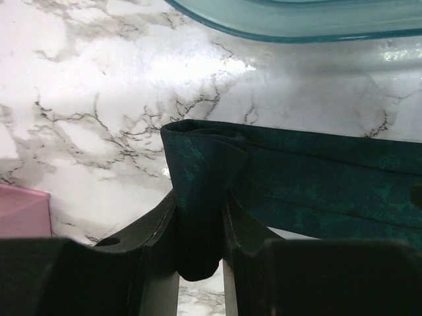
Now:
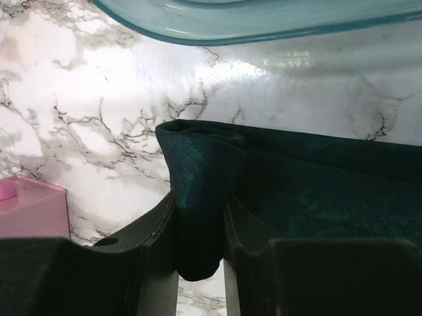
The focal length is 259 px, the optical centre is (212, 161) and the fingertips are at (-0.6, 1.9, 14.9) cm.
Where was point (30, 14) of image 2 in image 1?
out of view
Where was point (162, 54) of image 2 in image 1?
[171, 49]
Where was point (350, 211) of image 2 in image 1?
[354, 202]
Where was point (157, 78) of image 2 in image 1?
[165, 73]
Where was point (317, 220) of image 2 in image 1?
[323, 211]
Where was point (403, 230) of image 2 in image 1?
[399, 214]
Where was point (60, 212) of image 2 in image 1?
[41, 219]
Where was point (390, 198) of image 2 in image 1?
[389, 188]
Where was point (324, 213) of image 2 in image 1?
[331, 205]
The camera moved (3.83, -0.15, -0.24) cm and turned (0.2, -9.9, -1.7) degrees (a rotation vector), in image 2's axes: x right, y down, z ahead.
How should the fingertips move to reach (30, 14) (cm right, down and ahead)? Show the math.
In image 1: out of view, so can't triangulate
Depth ≈ 21.0 cm
Right of the camera ≈ -15.0 cm
Down from the camera ≈ -12.1 cm
From the fingertips = (right, down, depth) - fingertips = (-15.0, -12.1, 21.0) - (-0.6, 1.9, 14.9) = (-14.4, -14.0, 6.1) cm
Would closing now pinch that exact spot? no
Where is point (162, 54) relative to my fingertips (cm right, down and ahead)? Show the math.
In image 1: (171, 49)
Lens distortion: small
Without the rotation = (171, 49) rotated by (-0.2, 9.9, 1.7) degrees = (219, 51)
Shift in x = 219 - 162 = 57 px
Pixels from centre = 219 - 212 = 7 px
Depth = (focal length · move right - pixels from centre · move ahead) / shift = (259 · 3.83 - 7 · (-0.24)) / 57 = (991.97 - (-1.68)) / 57 = 993.65 / 57 = 17.4 cm
Right of the camera = (x - centre x) · depth / focal length = (162 - 212) · 17.4 / 259 = -3.4 cm
Down from the camera = (y - centre y) · depth / focal length = (54 - 161) · 17.4 / 259 = -7.2 cm
From the fingertips = (right, down, depth) - fingertips = (-3.4, -7.2, 17.4) - (-0.6, 1.9, 14.9) = (-2.8, -9.1, 2.5) cm
Would closing now pinch that exact spot? no
